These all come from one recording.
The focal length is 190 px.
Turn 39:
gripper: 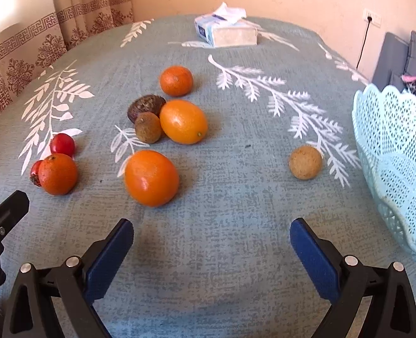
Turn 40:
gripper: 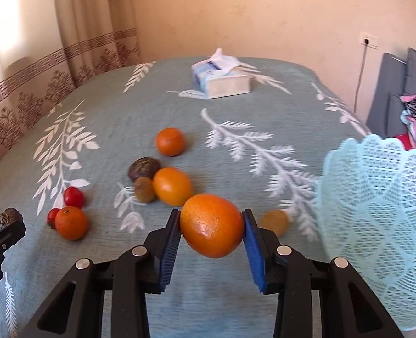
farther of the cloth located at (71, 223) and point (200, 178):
point (200, 178)
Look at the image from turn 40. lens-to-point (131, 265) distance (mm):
66
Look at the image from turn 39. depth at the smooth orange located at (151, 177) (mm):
118
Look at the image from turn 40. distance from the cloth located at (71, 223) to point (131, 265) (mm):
148
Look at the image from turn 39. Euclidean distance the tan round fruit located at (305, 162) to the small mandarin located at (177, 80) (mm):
157
